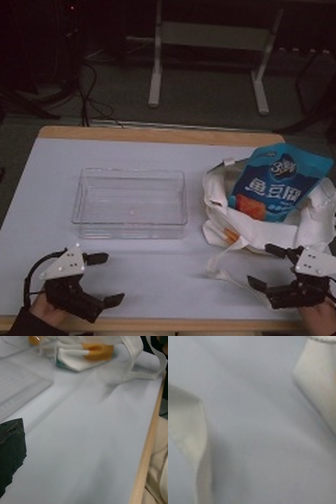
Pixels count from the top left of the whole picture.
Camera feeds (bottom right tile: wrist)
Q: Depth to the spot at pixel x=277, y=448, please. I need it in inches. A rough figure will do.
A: 9 inches
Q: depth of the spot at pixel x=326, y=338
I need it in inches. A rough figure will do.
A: 5 inches
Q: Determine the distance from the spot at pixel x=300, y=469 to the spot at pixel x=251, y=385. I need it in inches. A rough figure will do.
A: 3 inches
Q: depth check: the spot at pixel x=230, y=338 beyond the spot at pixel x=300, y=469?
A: Yes
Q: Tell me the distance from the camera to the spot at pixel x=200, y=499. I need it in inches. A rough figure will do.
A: 7 inches
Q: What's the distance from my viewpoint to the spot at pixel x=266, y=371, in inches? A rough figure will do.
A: 10 inches
